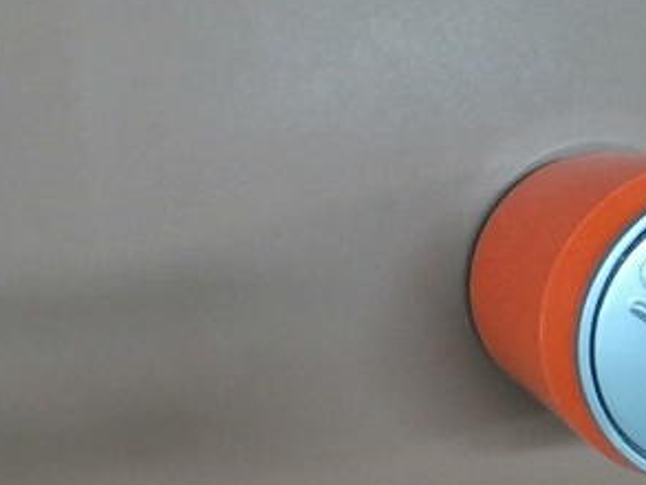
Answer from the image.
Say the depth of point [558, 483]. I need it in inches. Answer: I'd estimate 25.7 inches.
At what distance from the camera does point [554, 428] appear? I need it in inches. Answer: Roughly 25.6 inches from the viewpoint.
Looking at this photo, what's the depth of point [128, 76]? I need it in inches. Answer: Roughly 23.6 inches from the viewpoint.
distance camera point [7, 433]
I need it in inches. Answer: Close to 24.5 inches.
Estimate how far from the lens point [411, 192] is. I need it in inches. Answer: 24.5 inches.
